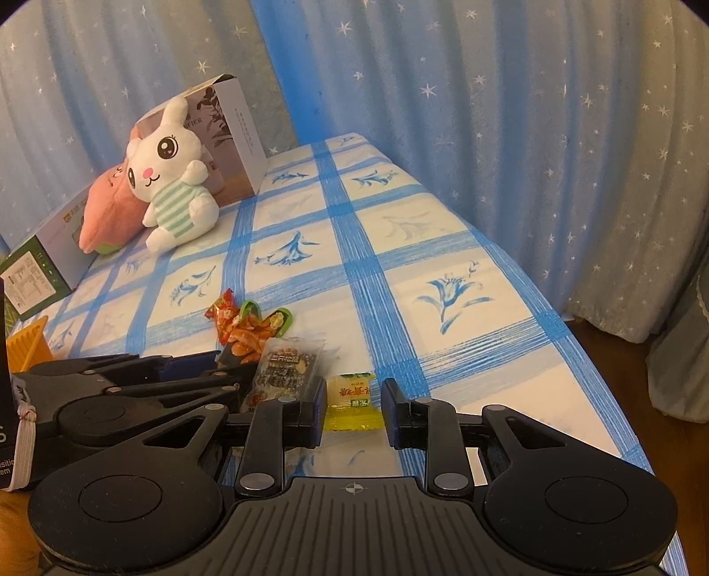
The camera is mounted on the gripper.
range delta point (565, 129) minus point (581, 82)	0.088 m
range delta point (522, 238) minus point (422, 80)	0.240 m
range delta point (320, 63) minus point (324, 223)	0.160 m
Distance (point (565, 129), point (522, 238))	0.297 m
3D distance between point (320, 63) and point (324, 223)	0.407 m
camera-to-point (276, 234) distance	0.350 m
distance point (276, 234) to point (422, 80)	0.419 m
